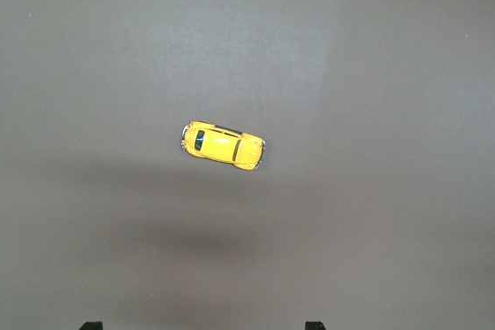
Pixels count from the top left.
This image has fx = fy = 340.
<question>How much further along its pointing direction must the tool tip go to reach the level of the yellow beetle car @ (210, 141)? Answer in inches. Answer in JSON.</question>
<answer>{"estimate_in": 11.3}</answer>
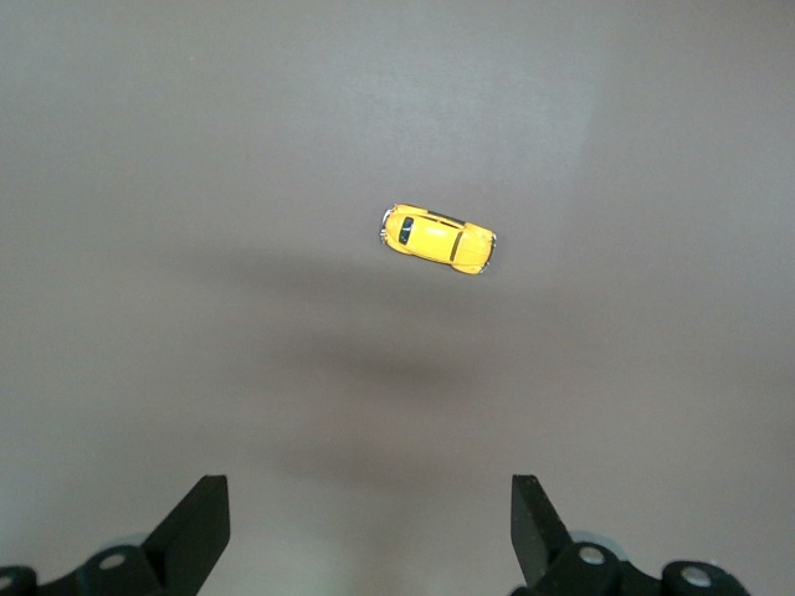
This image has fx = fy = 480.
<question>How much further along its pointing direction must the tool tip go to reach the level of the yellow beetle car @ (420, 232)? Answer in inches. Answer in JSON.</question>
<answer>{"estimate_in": 11.7}</answer>
